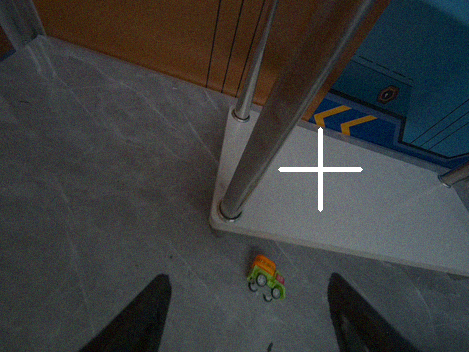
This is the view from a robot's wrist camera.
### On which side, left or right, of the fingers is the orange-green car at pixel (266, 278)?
right

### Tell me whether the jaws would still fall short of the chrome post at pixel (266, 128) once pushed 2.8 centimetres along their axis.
yes

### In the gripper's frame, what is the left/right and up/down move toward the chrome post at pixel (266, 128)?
right: 1 centimetre, up: 5 centimetres

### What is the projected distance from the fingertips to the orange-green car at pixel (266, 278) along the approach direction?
10 centimetres

